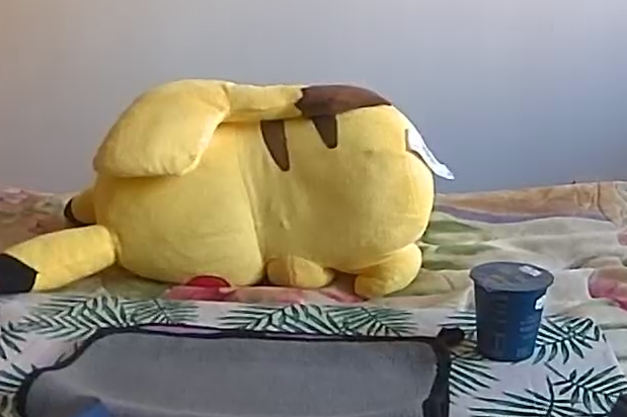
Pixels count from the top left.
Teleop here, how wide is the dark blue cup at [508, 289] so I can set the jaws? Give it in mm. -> 53 millimetres
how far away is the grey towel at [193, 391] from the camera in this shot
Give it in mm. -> 524 millimetres
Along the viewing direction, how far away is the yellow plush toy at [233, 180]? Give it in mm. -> 796 millimetres
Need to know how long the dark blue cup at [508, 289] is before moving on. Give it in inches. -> 3.2 inches
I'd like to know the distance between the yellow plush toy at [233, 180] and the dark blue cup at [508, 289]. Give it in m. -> 0.348 metres
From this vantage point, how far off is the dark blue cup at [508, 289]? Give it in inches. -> 22.8 inches
